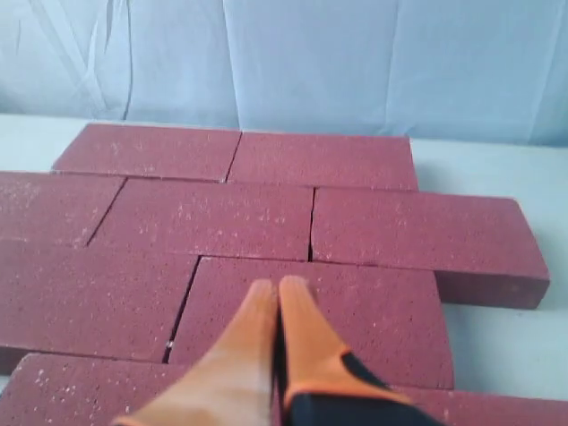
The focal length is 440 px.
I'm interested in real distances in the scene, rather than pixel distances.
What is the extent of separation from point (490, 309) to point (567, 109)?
1.212 ft

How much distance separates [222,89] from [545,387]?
0.577m

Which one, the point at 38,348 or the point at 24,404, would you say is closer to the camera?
the point at 24,404

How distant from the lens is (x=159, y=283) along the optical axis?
1.442 feet

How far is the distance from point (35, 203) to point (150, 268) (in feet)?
0.630

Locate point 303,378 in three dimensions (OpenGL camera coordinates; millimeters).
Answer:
(3, -27, -73)

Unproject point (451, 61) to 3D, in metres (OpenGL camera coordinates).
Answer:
(0.239, 0.218, -0.630)

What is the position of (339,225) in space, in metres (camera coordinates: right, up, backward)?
(0.062, -0.013, -0.495)

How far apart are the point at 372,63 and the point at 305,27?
11.1cm

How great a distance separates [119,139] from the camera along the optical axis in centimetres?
63.0

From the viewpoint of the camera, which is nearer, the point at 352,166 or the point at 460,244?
the point at 460,244

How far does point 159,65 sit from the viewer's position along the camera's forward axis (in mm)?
701

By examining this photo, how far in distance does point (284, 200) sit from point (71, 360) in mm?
270

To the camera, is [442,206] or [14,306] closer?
[14,306]

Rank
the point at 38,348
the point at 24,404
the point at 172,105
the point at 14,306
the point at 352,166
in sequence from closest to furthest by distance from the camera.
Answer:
the point at 24,404
the point at 38,348
the point at 14,306
the point at 352,166
the point at 172,105

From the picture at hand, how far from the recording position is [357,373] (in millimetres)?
75

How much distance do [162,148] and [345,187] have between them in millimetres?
260

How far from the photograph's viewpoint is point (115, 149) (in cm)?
61.1

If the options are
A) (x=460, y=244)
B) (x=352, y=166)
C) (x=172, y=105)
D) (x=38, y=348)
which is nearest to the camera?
(x=38, y=348)

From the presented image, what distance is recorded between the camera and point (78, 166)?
22.99 inches

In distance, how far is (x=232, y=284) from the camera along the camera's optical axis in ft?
1.432

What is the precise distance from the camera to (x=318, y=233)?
486 mm

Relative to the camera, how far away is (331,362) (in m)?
0.079
